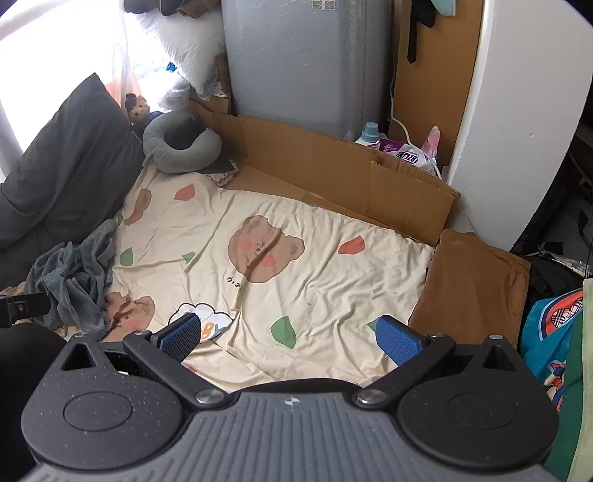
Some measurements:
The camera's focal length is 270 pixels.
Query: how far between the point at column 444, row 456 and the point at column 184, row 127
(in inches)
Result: about 42.7 in
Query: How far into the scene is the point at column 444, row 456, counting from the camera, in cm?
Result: about 3.4 cm
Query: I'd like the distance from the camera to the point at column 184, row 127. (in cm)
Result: about 90.0 cm
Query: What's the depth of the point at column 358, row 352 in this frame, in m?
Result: about 0.555 m
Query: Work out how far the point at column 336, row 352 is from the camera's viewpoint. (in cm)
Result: about 55.8 cm
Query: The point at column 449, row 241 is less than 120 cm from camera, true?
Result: yes
